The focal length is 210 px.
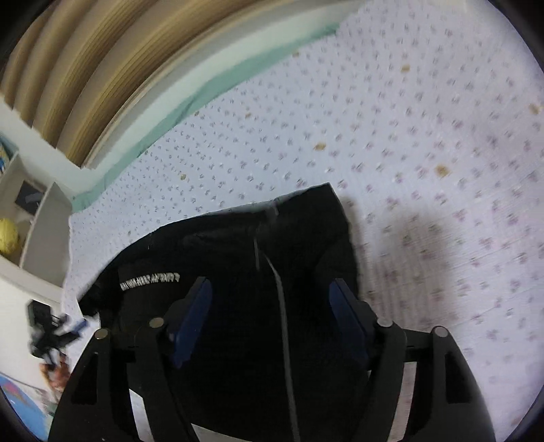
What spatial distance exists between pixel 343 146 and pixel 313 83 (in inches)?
6.62

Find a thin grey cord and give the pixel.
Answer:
(284,322)

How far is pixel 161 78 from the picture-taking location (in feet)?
1.590

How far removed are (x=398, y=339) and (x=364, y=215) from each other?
183mm

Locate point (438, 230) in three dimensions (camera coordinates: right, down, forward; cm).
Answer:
(17.9, 0.5, 17.1)

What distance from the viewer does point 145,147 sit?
59.9 centimetres

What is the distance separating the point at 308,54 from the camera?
0.342 meters

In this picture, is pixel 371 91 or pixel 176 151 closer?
pixel 371 91

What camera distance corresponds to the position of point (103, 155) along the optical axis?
685mm

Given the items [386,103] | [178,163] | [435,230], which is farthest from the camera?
[178,163]

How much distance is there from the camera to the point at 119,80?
1.387 ft

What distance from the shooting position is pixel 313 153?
11.56 inches

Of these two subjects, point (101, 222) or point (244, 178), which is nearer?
point (244, 178)

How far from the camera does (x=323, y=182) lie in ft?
0.886

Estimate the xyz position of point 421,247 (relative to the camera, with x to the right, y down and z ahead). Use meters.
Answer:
(0.159, 0.022, 0.179)

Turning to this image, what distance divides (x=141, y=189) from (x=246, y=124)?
1.238ft

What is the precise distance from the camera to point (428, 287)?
6.34 inches

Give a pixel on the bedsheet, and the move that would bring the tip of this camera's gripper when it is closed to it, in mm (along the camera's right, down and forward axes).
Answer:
[424, 135], offset (201, -155, 72)

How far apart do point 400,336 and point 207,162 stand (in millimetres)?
429
